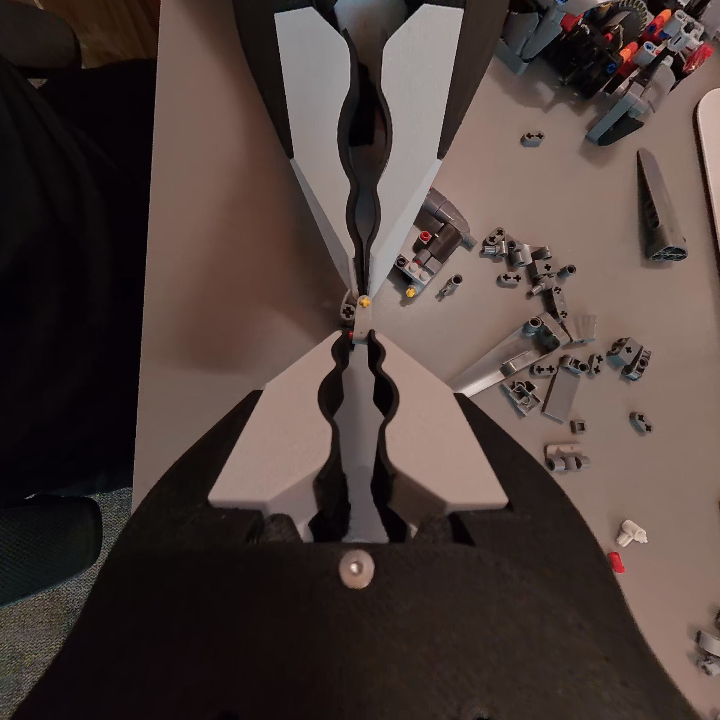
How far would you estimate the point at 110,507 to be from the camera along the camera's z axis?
81.8 centimetres

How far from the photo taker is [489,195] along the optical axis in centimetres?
20.5

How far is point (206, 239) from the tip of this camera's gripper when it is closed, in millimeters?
111

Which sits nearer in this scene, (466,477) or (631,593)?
(466,477)

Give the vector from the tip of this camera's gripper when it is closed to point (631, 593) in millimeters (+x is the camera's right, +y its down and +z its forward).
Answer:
(162, 155, 29)

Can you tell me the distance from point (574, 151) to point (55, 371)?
1.198 feet

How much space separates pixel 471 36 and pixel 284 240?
0.404ft

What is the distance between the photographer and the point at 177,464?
7.1 centimetres

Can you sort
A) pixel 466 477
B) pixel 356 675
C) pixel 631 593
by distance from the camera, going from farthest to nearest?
pixel 631 593, pixel 466 477, pixel 356 675

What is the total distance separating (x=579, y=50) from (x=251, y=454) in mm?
319

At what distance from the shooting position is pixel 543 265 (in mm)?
193

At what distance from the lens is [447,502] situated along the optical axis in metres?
0.06

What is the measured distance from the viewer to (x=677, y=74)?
7.97 inches

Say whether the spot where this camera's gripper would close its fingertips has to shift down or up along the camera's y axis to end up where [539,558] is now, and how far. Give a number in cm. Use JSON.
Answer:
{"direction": "down", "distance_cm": 5.1}

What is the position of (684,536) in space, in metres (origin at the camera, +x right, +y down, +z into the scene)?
(0.204, 0.111, 0.190)

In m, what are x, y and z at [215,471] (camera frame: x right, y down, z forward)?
(-0.033, 0.025, 0.069)

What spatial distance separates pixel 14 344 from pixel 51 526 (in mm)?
217

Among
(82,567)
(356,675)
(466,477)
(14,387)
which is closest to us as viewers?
(356,675)

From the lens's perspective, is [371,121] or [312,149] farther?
[371,121]

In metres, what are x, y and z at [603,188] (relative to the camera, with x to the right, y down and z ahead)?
(0.174, -0.123, 0.216)

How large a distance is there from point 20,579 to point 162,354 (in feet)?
0.90

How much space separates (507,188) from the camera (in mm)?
207

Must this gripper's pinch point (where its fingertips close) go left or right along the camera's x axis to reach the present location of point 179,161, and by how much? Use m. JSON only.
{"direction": "left", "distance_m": 0.109}

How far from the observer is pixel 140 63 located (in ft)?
1.06

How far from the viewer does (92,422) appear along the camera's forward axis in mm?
213

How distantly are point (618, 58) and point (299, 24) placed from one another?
0.23 metres

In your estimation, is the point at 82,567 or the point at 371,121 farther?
the point at 82,567
